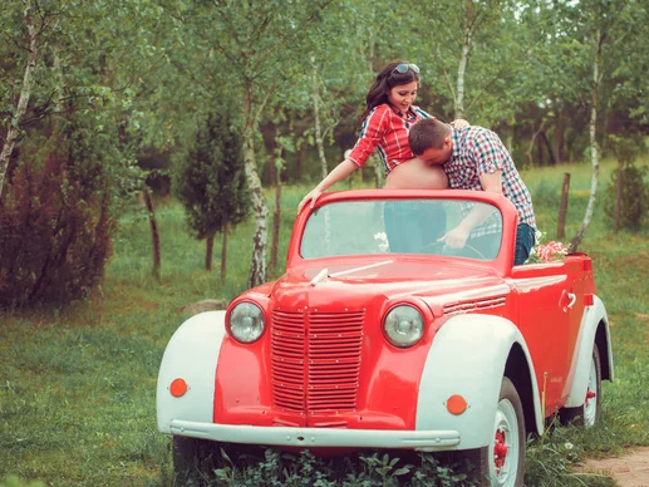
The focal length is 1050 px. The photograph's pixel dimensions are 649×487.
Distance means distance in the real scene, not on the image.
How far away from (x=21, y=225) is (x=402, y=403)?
36.4 ft

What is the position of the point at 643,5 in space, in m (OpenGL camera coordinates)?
(6.05, 4.51, -19.84)

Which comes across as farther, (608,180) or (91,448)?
(608,180)

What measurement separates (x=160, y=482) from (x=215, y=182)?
1532 centimetres

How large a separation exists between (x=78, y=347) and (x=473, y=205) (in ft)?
26.5

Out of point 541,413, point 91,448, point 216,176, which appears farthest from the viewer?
point 216,176

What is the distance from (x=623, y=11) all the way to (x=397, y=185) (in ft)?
50.9

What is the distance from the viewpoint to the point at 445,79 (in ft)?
78.6

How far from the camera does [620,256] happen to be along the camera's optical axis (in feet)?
71.1

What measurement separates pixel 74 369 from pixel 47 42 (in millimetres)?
3631

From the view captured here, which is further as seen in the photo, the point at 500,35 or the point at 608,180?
the point at 608,180

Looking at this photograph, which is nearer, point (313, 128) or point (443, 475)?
point (443, 475)

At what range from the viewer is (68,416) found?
8994 mm

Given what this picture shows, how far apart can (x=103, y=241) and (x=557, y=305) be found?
414 inches

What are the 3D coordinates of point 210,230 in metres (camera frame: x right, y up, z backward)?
(-2.28, 0.26, -20.95)

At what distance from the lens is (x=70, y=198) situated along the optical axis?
15426mm

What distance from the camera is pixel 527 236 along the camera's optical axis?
6533 millimetres

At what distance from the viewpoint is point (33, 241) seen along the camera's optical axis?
15033 millimetres

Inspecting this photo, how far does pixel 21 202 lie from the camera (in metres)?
14.8

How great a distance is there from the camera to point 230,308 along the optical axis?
5.28 metres

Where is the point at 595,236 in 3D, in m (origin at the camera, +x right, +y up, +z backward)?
(6.25, 0.16, -24.13)

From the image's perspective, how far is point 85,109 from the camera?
414 inches

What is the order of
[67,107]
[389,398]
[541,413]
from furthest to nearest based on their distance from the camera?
[67,107], [541,413], [389,398]
